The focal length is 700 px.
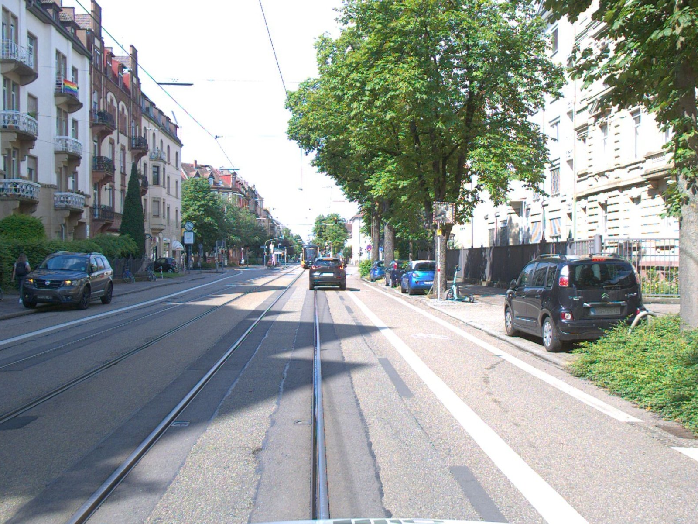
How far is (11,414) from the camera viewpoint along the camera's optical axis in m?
7.01

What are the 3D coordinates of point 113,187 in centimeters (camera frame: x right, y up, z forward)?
(-2002, 601, 5992)

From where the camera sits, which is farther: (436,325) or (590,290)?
(436,325)

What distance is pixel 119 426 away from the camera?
6.56m

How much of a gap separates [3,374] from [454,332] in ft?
30.0

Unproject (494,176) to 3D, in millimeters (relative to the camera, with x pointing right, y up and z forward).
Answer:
(4830, 2698, 23357)

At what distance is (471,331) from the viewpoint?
631 inches

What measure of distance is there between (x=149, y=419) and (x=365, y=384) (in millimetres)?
2909

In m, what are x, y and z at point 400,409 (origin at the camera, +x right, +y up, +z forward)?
(0.54, -1.46, 7.35)

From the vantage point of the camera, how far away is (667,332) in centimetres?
969

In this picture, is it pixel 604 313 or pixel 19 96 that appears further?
pixel 19 96

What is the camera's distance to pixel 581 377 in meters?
9.85

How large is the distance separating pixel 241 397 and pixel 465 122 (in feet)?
73.7

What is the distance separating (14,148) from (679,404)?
39.5 meters

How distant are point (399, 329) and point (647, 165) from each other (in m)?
19.9

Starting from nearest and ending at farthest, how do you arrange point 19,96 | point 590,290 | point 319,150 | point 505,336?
point 590,290 < point 505,336 < point 19,96 < point 319,150

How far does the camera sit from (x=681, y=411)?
291 inches

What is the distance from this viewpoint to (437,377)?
9.42 meters

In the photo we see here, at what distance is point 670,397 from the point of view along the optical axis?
7786 mm

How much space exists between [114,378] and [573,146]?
3608 centimetres

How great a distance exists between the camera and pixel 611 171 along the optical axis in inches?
1373

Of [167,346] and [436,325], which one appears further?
[436,325]

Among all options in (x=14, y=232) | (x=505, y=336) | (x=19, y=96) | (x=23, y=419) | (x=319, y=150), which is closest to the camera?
(x=23, y=419)
